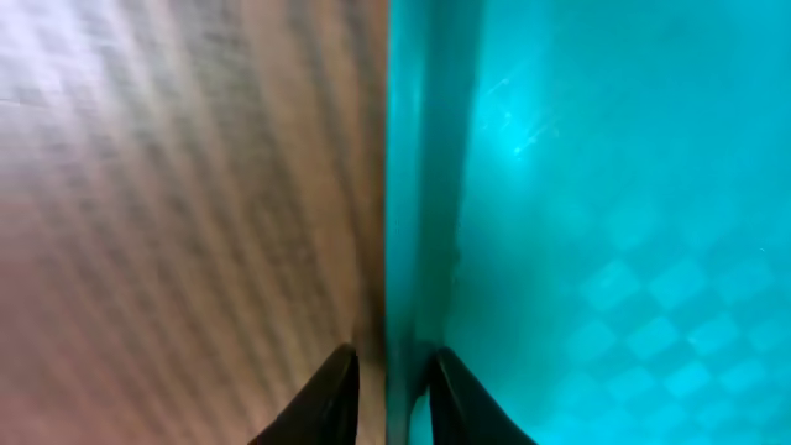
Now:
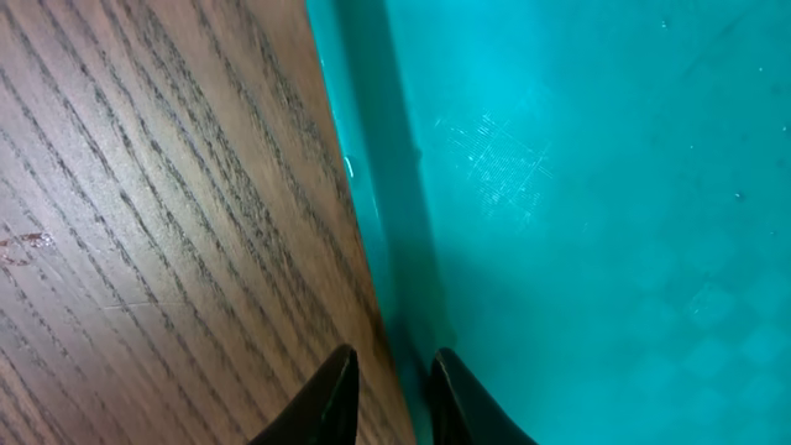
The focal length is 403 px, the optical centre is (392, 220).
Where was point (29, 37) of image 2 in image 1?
out of view
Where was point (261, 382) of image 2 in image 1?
[185, 254]
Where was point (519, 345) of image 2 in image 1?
[519, 277]
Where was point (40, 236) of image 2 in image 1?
out of view
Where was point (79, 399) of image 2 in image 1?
out of view
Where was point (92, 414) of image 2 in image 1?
out of view
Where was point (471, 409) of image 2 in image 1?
on the gripper
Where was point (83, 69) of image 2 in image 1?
out of view
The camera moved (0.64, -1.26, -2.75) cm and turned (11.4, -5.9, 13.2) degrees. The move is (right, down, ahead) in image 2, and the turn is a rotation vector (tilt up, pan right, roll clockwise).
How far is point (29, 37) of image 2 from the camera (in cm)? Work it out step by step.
In image 1: out of view, so can't triangulate
Depth ≈ 8.2 cm
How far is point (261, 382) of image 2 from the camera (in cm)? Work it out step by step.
In image 1: (185, 254)
Lens distortion: small
Without the rotation = (185, 254) rotated by (-11.4, 5.9, -13.2) degrees = (249, 376)
Shift in x = 249 - 261 = -12 px
Pixels from centre = 249 - 392 = -143 px
Depth = (focal length × move right - pixels from centre × move ahead) / shift = (403 × 0.64 - (-143) × (-2.75)) / (-12) = (257.92 - 393.25) / (-12) = -135.33 / (-12) = 11.3 cm
